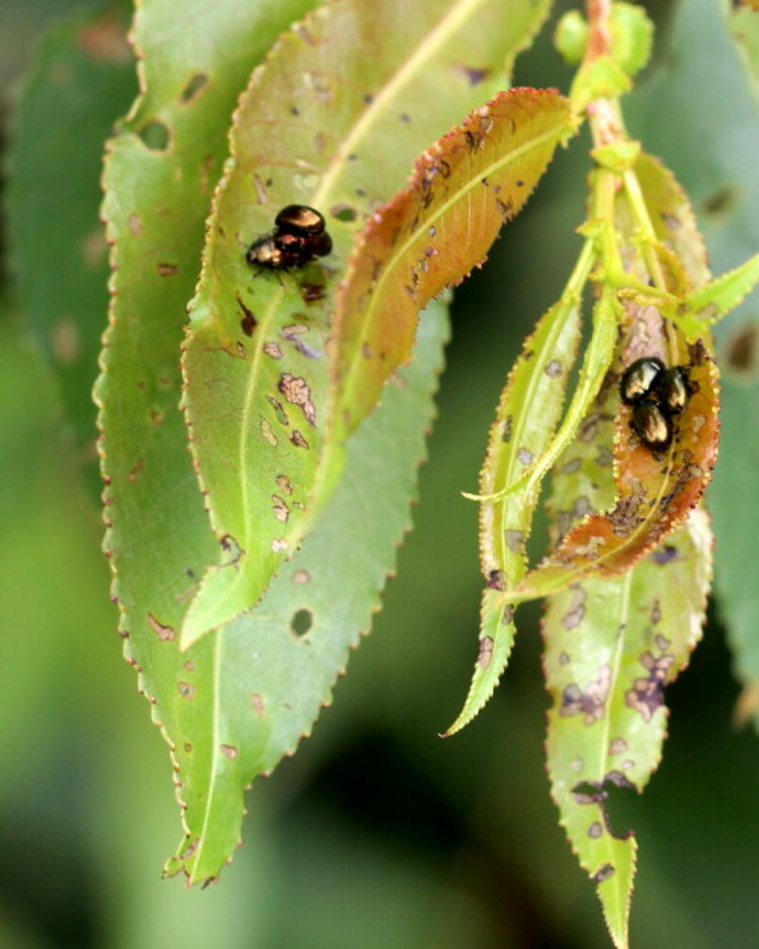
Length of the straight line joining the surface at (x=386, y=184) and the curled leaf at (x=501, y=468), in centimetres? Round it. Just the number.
3
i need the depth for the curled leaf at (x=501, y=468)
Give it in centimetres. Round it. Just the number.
13
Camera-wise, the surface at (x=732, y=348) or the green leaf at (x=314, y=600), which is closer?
green leaf at (x=314, y=600)
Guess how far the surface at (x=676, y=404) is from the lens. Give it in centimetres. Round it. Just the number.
12
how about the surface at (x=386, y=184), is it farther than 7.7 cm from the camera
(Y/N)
Y
